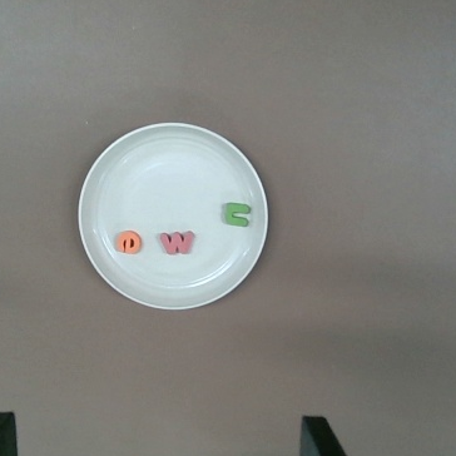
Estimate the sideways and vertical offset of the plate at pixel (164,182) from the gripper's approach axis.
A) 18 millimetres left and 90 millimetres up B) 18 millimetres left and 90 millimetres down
A)
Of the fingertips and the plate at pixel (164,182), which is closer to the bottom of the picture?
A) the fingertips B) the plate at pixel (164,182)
A)
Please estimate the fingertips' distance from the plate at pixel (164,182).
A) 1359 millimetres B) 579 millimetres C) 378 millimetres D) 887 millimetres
C)
